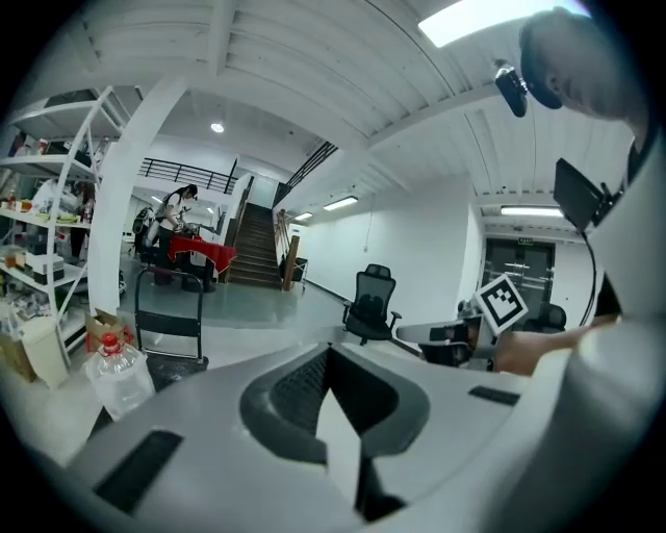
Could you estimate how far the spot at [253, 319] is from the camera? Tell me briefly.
It's 1.69 m away.
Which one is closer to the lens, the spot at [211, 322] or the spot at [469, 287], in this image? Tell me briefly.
The spot at [211, 322] is the nearer one.
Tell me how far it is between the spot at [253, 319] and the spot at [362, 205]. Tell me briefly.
3.31 m or so.
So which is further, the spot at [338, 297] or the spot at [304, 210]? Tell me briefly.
I'd go with the spot at [304, 210].
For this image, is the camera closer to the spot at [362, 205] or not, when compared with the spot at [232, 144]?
yes
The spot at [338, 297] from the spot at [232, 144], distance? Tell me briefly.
Best guess: 7.32 m.
